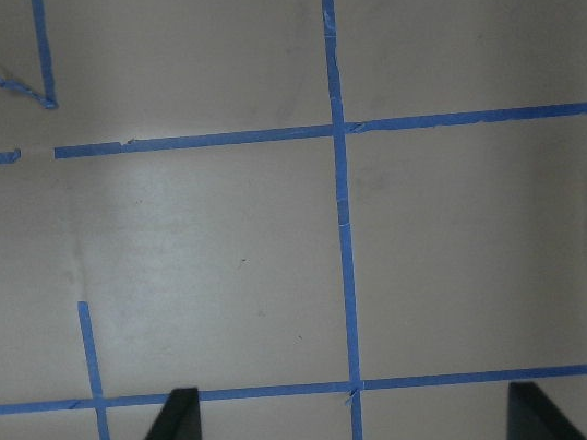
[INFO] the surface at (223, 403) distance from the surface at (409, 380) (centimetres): 17.8
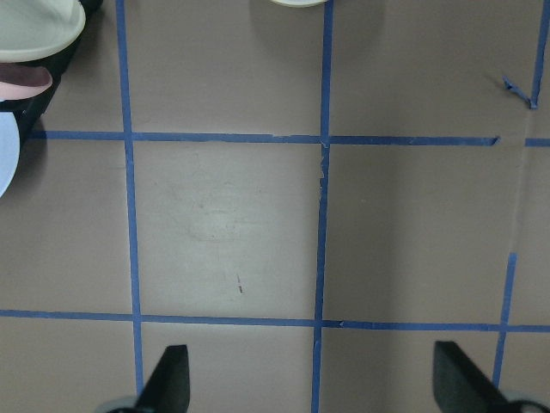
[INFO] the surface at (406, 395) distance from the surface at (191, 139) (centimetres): 44.2
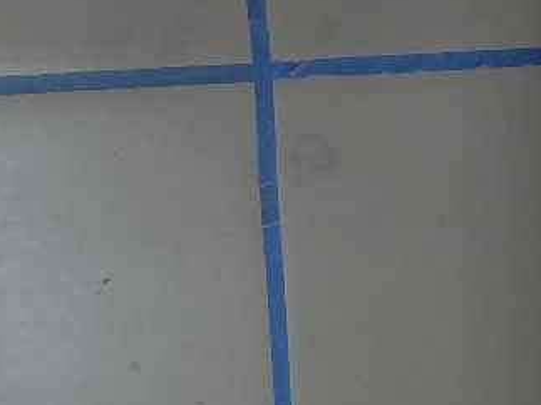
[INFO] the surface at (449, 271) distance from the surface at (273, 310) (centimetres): 10.4
